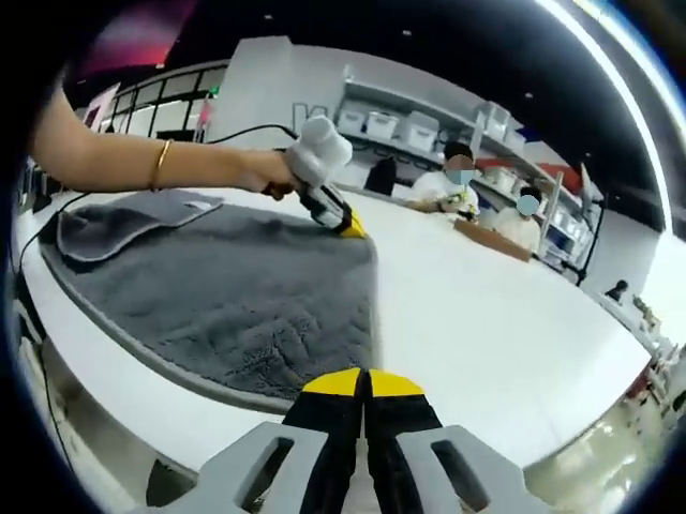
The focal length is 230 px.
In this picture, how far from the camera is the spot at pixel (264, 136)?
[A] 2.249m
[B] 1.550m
A

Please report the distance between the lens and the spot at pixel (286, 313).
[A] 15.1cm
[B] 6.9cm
A

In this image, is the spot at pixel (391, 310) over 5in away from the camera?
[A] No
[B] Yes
B

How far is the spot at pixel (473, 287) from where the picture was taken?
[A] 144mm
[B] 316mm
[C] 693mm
B

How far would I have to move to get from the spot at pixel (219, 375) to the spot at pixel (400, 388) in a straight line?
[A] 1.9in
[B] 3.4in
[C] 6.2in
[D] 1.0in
B

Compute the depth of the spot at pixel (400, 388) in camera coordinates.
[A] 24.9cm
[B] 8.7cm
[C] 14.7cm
B

